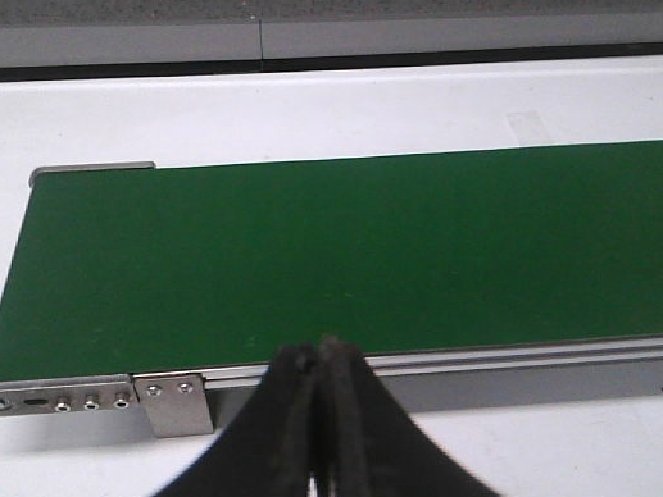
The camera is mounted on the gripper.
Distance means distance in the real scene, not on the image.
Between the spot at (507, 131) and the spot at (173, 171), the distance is 29.6 centimetres.
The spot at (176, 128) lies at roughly 54.8 centimetres from the camera.
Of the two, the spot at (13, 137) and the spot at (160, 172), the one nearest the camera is the spot at (160, 172).
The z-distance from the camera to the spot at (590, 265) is 37.8 centimetres.
